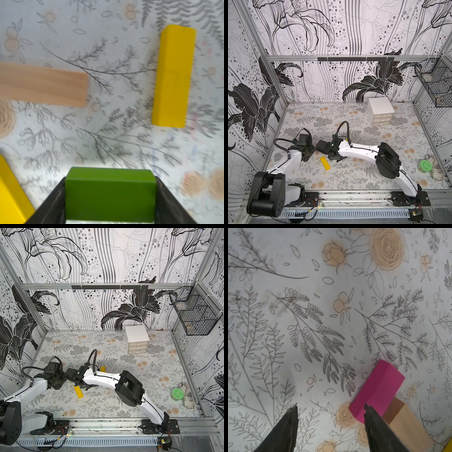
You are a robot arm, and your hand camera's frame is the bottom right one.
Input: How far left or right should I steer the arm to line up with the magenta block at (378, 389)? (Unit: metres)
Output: right by 0.049 m
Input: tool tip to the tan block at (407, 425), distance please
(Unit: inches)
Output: ~4.4 in
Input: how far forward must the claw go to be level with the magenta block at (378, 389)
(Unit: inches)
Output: ~1.0 in
